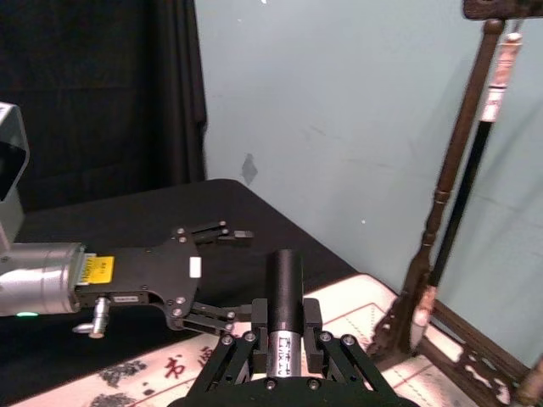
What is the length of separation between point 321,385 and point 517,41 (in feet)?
0.696

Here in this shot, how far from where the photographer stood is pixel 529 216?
30.8 cm

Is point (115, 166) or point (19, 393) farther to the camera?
point (115, 166)

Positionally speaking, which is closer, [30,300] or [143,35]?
[30,300]

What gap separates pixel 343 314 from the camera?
1.377ft

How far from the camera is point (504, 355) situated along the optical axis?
0.802 ft

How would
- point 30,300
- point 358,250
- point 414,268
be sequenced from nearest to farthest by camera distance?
1. point 30,300
2. point 414,268
3. point 358,250

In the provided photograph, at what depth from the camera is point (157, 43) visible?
0.796m

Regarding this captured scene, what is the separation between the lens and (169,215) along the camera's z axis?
640mm

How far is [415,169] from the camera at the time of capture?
15.85 inches

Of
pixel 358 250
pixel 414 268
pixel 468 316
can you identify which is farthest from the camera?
pixel 358 250

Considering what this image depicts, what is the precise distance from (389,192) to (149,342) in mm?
346

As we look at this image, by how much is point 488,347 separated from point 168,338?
31.1 centimetres

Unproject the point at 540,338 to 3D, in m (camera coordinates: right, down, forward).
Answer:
(0.260, 0.130, 0.318)

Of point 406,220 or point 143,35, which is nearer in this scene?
point 406,220

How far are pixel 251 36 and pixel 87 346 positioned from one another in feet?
1.882

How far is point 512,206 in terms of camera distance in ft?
1.043

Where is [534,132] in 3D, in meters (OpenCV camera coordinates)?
(0.234, -0.063, 0.292)

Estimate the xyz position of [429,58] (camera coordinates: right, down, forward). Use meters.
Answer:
(0.174, -0.158, 0.360)

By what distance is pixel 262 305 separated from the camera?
0.160 meters

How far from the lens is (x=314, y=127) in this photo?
1.773 ft

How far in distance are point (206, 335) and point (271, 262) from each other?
0.834ft

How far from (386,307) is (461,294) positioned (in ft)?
0.297
